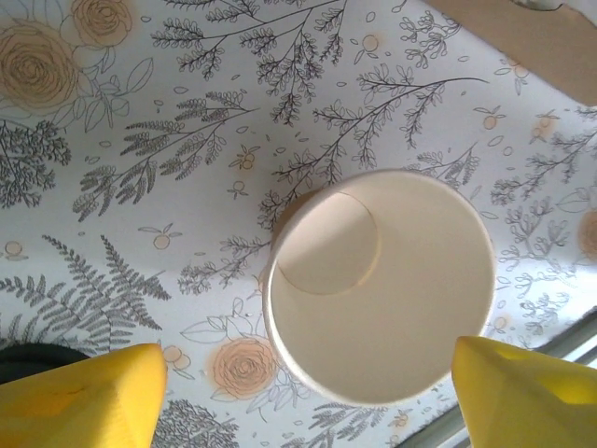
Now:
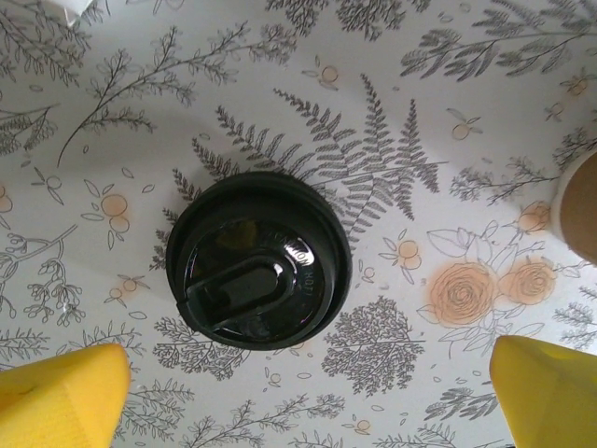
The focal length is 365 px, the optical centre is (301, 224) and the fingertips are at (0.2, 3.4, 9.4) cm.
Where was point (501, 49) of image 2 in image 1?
[158, 161]
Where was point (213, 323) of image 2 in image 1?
out of view
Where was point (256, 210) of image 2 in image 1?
out of view
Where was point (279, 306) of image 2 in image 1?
out of view
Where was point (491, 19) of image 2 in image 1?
[134, 142]
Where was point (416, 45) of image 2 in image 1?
[79, 191]
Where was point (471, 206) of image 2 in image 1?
[208, 296]
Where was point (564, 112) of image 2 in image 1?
[247, 186]
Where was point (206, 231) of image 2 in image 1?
out of view
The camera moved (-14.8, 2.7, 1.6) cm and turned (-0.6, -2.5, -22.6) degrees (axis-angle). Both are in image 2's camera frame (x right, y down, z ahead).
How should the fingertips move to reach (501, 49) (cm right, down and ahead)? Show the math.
Same point in image 1: (158, 161)
Lens distortion: small
Corrected for the turn = (158, 161) rotated by (0.6, 2.5, 22.6) degrees = (211, 112)
Parallax in x = 211 − 501 = -290 px
Pixels from centre = 211 − 301 = -90 px
Depth = (focal length × move right − pixels from centre × move ahead) ÷ parallax = (365 × (-14.8) − (-90) × 1.6) ÷ (-290) = (-5402 − (-144)) ÷ (-290) = -5258 ÷ (-290) = 18.1 cm
Right of the camera ≈ 10.1 cm
Down from the camera ≈ -8.8 cm
Offset = (right, down, depth) − fingertips = (10.1, -8.8, 18.1) − (0.2, 3.4, 9.4) = (9.9, -12.2, 8.7) cm
Between the fingers? no
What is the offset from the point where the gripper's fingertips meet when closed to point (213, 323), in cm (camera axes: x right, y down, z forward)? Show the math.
Same point in image 1: out of view, so can't triangulate
Depth by eye ≈ 16.5 cm
Right of the camera = (x − centre x) × depth ÷ focal length = (213 − 301) × 16.5 ÷ 365 = -4.0 cm
Down from the camera = (y − centre y) × depth ÷ focal length = (323 − 224) × 16.5 ÷ 365 = 4.5 cm
Offset = (right, down, depth) − fingertips = (-4.0, 4.5, 16.5) − (0.2, 3.4, 9.4) = (-4.2, 1.1, 7.1) cm
Between the fingers? no
